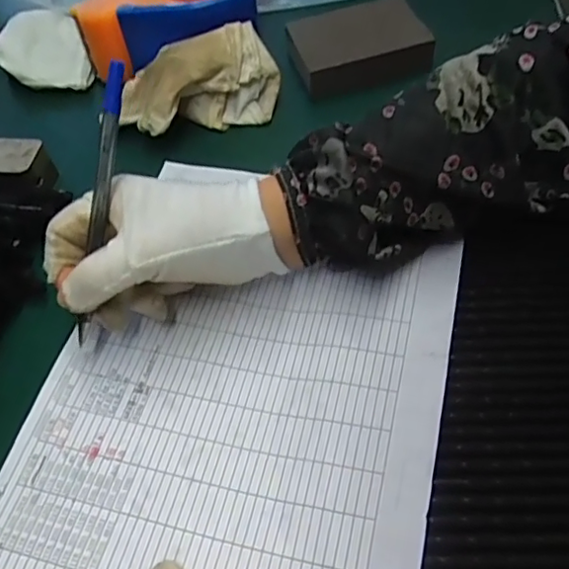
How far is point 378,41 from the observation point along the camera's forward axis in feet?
1.39

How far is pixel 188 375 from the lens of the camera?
1.036 feet

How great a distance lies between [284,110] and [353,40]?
0.07 meters

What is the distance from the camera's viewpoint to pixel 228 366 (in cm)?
31.6

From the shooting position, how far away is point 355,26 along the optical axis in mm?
426

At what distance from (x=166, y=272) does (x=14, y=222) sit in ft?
0.42

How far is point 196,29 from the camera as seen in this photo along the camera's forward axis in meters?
0.44

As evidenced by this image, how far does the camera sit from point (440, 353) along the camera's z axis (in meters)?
0.30

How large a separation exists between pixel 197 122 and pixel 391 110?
0.19 meters

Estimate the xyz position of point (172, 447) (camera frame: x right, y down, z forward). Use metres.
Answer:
(-0.056, 0.082, 0.293)

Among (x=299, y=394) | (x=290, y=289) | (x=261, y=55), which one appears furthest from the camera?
(x=261, y=55)

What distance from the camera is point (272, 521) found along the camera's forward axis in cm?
26.7

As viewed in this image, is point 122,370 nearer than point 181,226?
No

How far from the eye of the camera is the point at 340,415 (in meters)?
0.29

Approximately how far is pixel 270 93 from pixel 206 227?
0.20m

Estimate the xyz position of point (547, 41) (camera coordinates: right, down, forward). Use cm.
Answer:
(12.5, -11.5, 27.8)

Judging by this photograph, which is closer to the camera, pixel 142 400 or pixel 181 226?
pixel 181 226

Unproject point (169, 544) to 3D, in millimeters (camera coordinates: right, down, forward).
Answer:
(-53, 119, 267)

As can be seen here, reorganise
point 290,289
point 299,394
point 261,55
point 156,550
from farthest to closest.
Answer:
1. point 261,55
2. point 290,289
3. point 299,394
4. point 156,550

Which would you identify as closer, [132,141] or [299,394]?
[299,394]

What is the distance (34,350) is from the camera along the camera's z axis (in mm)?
356

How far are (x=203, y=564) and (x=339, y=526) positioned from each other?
6.3 centimetres

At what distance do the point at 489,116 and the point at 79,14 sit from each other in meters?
0.32
